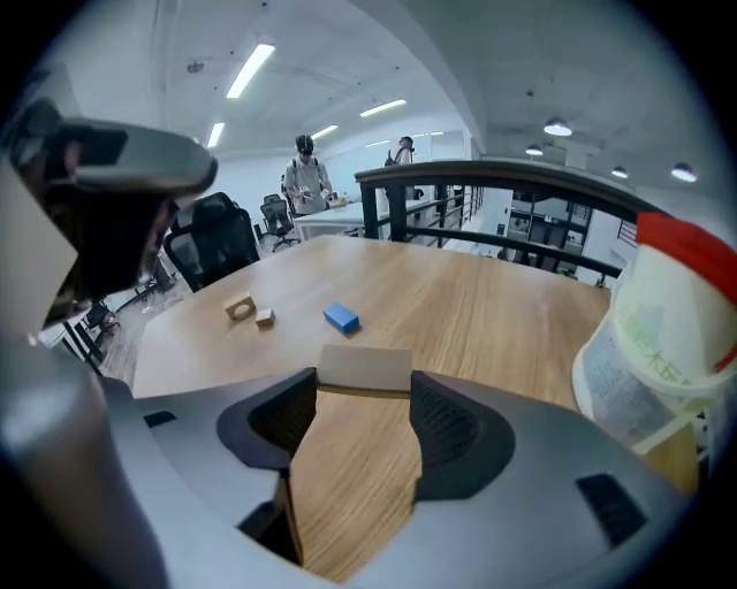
Q1. I want to know how far the point at (374,433) is from the camera. Report lengths in centimetres. Number only.
A1. 14.0

Q2. Is the distance from the camera to the point at (348,339) greater than the distance to the point at (306,255)?
A2. no

Q3. Looking at this photo, what's the depth of the point at (314,329) in centimetres? Number only.
A3. 27.3

Q4. hey which is further back, the point at (226,231) or the point at (394,392)
A4. point at (226,231)

Q5. what depth is the point at (271,371) at
Report lengths in centimetres. Number only.
A5. 20.9

Q6. From the point at (271,371), how far is the point at (394,392) in centimetres? Number only.
A6. 19.4

